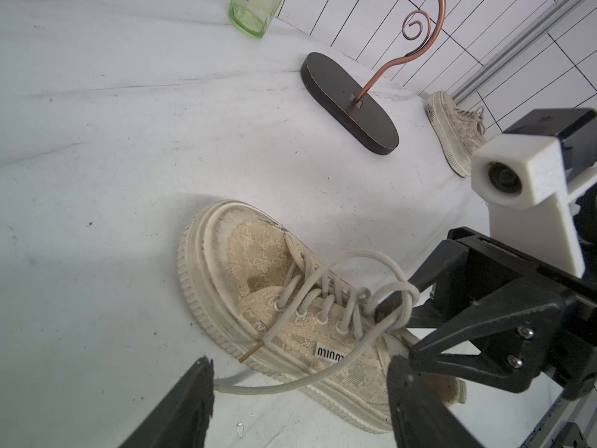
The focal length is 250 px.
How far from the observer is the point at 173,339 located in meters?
0.176

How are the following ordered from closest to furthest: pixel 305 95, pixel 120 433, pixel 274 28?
1. pixel 120 433
2. pixel 305 95
3. pixel 274 28

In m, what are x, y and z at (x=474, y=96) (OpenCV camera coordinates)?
(0.521, -0.354, 0.761)

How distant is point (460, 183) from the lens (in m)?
0.629

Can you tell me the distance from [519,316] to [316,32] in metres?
0.579

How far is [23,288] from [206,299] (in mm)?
105

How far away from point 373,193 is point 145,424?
38.1cm

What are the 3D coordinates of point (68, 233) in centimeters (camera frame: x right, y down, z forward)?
(-15.7, 0.6, 16.7)

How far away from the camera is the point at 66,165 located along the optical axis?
0.182 metres

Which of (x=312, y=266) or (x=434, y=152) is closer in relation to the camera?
(x=312, y=266)

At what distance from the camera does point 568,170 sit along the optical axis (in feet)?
0.414

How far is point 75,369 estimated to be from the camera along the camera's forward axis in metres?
0.144

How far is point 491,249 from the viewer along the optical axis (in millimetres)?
176

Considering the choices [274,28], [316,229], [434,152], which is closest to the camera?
[316,229]

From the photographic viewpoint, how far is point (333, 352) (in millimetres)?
183

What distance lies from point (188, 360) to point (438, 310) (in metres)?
0.188

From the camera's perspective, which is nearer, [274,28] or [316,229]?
[316,229]

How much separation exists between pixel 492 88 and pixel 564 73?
0.472ft

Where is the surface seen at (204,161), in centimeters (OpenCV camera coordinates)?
(-9.4, -5.9, 24.9)

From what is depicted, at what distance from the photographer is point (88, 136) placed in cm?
19.9

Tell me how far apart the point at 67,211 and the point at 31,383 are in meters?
0.098

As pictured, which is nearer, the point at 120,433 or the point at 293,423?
the point at 120,433

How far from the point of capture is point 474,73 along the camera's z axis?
2.415 ft
